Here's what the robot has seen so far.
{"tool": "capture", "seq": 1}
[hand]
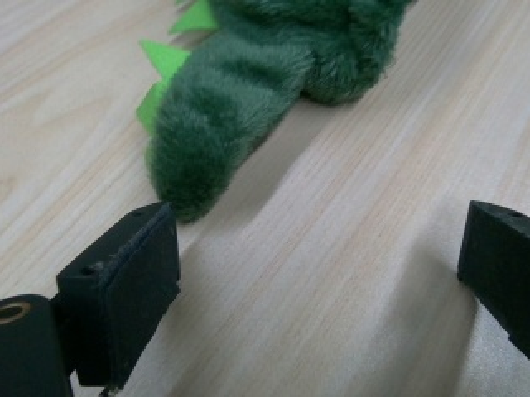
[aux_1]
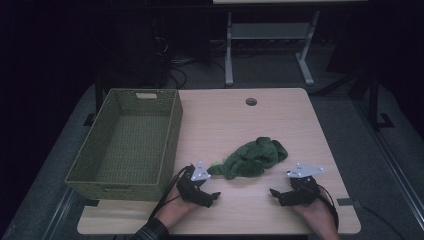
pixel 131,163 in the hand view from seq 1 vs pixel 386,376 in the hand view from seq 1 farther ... Pixel 131,163 in the hand view from seq 1.
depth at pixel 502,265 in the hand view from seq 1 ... 7.4cm.
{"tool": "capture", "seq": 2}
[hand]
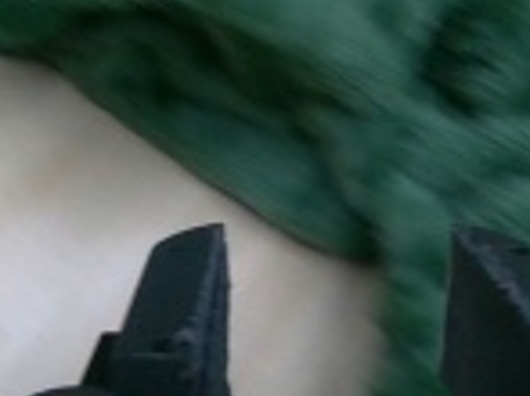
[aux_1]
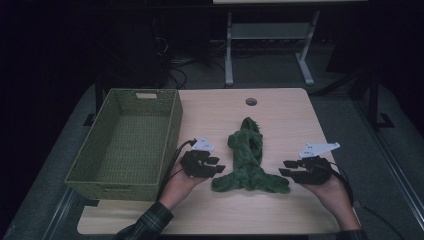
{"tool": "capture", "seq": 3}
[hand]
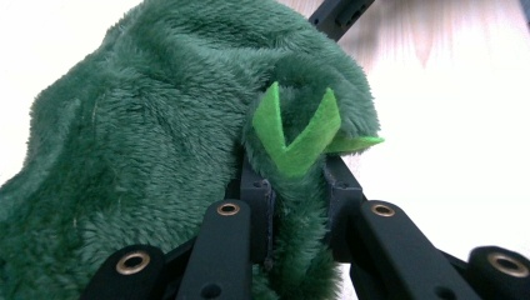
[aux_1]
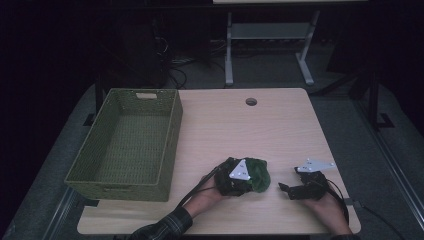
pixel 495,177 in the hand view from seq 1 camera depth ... 11.2cm.
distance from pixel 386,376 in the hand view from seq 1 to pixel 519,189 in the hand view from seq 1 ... 7.3cm.
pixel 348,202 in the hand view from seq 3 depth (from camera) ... 7.7cm.
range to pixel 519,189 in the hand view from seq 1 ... 11.0cm.
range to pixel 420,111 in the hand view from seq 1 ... 12.6cm.
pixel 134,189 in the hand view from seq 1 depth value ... 11.8cm.
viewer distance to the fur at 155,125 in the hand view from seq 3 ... 7.7cm.
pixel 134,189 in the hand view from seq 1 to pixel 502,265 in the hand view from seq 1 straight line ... 10.4cm.
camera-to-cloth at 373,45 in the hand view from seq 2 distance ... 17.5cm.
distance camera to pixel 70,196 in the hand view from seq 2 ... 19.0cm.
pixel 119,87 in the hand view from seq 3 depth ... 7.5cm.
